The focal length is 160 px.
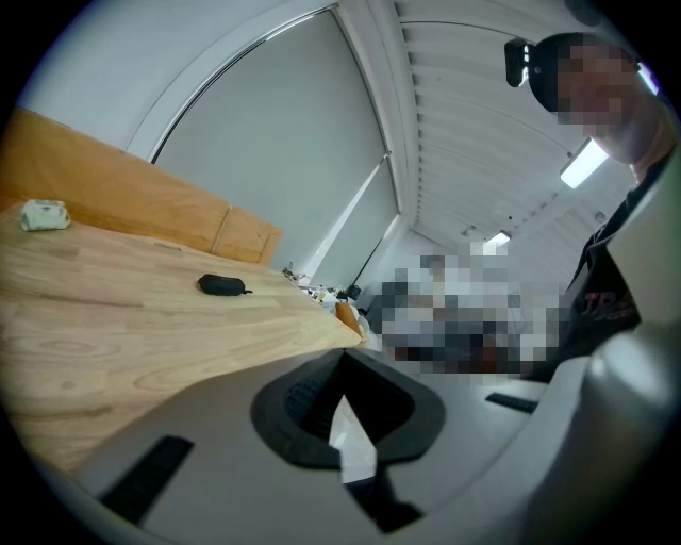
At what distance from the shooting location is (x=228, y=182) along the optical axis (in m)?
0.738

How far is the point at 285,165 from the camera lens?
38.16 inches

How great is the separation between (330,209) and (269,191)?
0.733 m

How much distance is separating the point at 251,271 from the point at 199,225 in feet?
1.116

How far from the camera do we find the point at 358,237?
2406 mm

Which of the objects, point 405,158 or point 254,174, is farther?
point 405,158

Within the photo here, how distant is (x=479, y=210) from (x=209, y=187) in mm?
3151

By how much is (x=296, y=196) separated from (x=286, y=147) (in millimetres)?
381

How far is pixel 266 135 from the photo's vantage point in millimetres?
744

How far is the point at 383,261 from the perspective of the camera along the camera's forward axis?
355.7 cm

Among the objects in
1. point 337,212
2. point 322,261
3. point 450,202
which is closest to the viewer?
point 337,212

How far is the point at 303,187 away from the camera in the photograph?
1.202 metres

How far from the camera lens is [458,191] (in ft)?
6.354

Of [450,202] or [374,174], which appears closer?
[374,174]

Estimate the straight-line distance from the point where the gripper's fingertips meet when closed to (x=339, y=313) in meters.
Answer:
1.556

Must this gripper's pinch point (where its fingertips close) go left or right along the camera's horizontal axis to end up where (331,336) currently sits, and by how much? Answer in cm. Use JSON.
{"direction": "left", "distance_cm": 4.2}

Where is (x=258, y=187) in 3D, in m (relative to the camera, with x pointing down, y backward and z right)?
(-0.531, -0.907, -0.526)

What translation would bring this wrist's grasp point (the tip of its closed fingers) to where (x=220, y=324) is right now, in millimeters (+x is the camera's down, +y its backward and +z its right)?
(87, -240, -315)

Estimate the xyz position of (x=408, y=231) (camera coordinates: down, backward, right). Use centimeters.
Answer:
(-98.3, -385.6, 174.4)

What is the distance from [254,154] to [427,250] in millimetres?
3858

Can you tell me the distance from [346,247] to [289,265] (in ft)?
3.120

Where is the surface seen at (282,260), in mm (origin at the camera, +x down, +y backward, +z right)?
(-92, -1455, -534)

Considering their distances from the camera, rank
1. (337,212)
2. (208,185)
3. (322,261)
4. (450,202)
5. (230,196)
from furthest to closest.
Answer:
(450,202) → (322,261) → (337,212) → (230,196) → (208,185)

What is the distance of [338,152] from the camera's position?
4.125ft

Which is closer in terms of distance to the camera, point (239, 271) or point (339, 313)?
point (239, 271)

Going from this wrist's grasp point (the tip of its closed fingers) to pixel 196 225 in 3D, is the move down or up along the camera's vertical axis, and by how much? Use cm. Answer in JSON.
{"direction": "up", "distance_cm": 25.2}

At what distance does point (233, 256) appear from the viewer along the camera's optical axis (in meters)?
0.796
